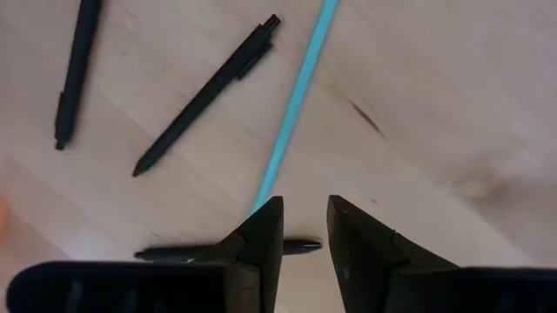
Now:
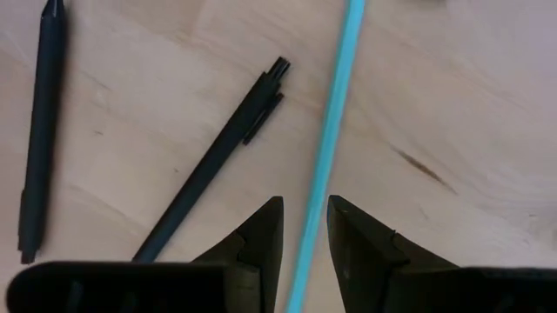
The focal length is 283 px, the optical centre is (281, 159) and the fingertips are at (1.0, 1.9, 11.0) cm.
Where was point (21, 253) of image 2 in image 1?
[56, 141]
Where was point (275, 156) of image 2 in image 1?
[259, 93]
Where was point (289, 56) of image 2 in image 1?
[280, 15]
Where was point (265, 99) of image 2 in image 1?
[257, 46]
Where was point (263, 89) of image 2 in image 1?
[257, 38]
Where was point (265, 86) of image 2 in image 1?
[258, 36]
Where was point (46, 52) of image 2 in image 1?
out of view
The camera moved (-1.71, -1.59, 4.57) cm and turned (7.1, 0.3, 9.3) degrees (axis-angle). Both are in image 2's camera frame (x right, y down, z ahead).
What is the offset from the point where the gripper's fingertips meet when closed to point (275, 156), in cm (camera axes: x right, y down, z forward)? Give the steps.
In image 1: (259, 93)
Lens distortion: small
Corrected for the turn = (259, 93) rotated by (-7.1, -0.3, -9.3) degrees = (251, 133)
Shift in x = 251 - 275 = -24 px
Pixels from centre = 251 - 281 = -30 px
Depth = (focal length * move right - pixels from centre * move ahead) / shift = (283 * (-1.71) - (-30) * 4.57) / (-24) = (-483.93 - (-137.1)) / (-24) = -346.83 / (-24) = 14.5 cm
Right of the camera = (x - centre x) * depth / focal length = (275 - 281) * 14.5 / 283 = -0.3 cm
Down from the camera = (y - centre y) * depth / focal length = (156 - 159) * 14.5 / 283 = -0.2 cm
From the fingertips = (right, down, depth) - fingertips = (-0.3, -0.2, 14.5) - (1.0, 1.9, 11.0) = (-1.3, -2.1, 3.5) cm
Between the fingers? no
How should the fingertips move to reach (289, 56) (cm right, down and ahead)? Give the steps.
In image 1: (280, 15)
Lens distortion: small
Corrected for the turn = (280, 15) rotated by (-7.1, -0.3, -9.3) degrees = (259, 59)
Shift in x = 259 - 289 = -30 px
Pixels from centre = 259 - 281 = -22 px
Depth = (focal length * move right - pixels from centre * move ahead) / shift = (283 * (-1.71) - (-22) * 4.57) / (-30) = (-483.93 - (-100.54)) / (-30) = -383.39 / (-30) = 12.8 cm
Right of the camera = (x - centre x) * depth / focal length = (289 - 281) * 12.8 / 283 = 0.4 cm
Down from the camera = (y - centre y) * depth / focal length = (56 - 159) * 12.8 / 283 = -4.7 cm
From the fingertips = (right, down, depth) - fingertips = (0.4, -4.7, 12.8) - (1.0, 1.9, 11.0) = (-0.6, -6.6, 1.8) cm
Between the fingers? no
